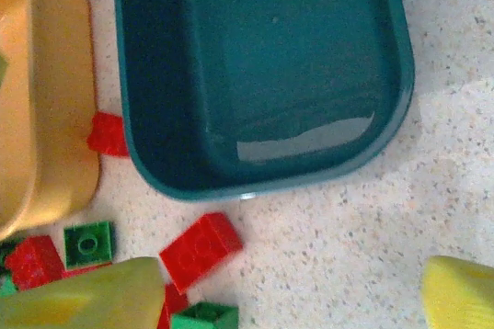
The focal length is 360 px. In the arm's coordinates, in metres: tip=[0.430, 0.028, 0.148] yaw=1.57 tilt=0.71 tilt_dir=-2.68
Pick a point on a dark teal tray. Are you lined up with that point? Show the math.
Dark teal tray: at (266, 36)
Where the gripper would land if lowered straight down: (370, 230)
Offset right in the image ≈ -0.065 m
Offset up in the image ≈ 0.134 m
Image right, in the arm's axes = (cos(yaw), sin(yaw)) = (cos(1.57), sin(1.57)) = (0.001, 1.000)
Image up, in the arm's axes = (-sin(yaw), cos(yaw)) = (-1.000, 0.001)
Move = offset right × image right + offset up × image up = -0.065 × (0.001, 1.000) + 0.134 × (-1.000, 0.001) = (-0.134, -0.065) m
Goal = tip + move = (0.430, 0.028) + (-0.134, -0.065) = (0.296, -0.037) m
Length of the move = √((-0.134)² + (-0.065)²) = 0.149 m
Lined up (within 0.02 m)? 0.149 ≥ 0.02, so no
